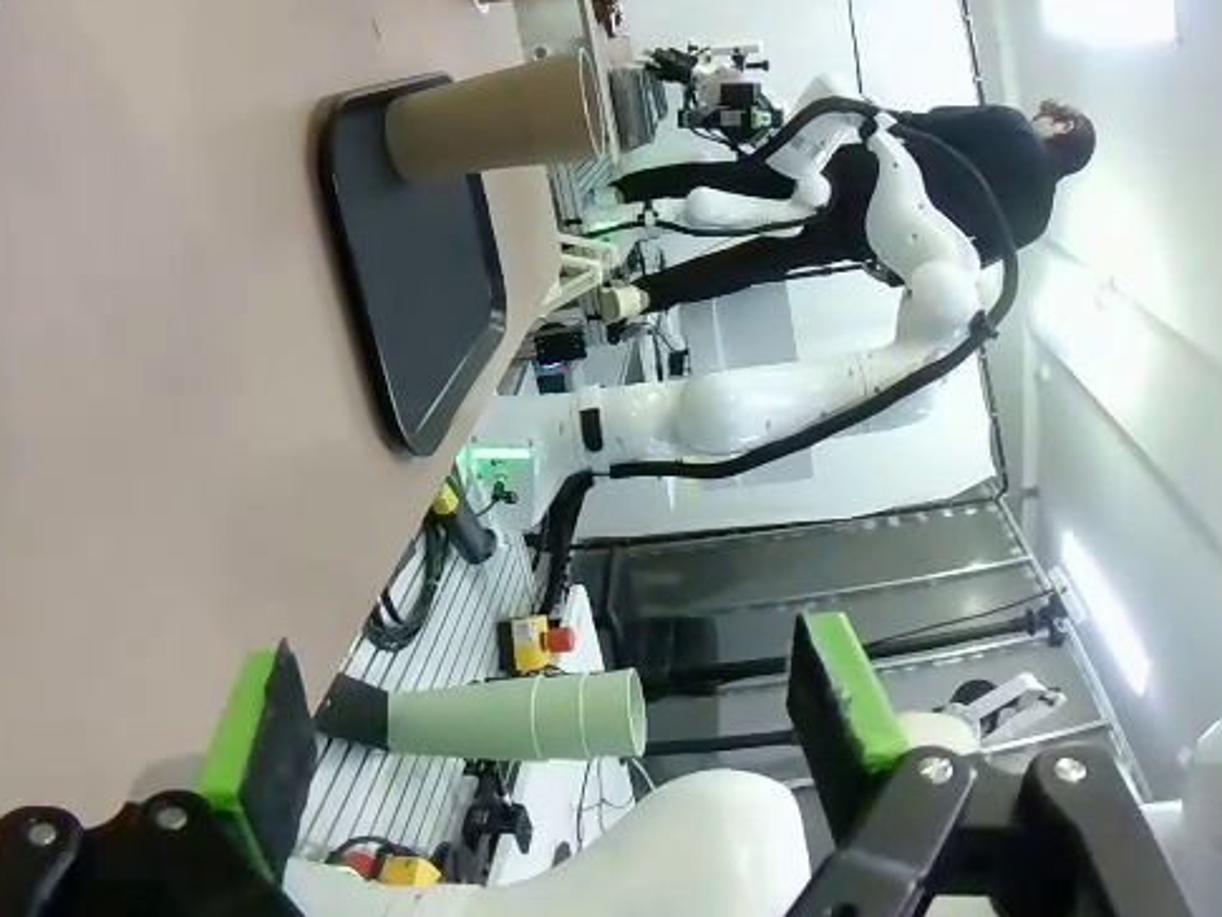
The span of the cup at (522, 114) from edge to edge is 6.9 centimetres.
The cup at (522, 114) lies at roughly 62.8 centimetres from the camera.
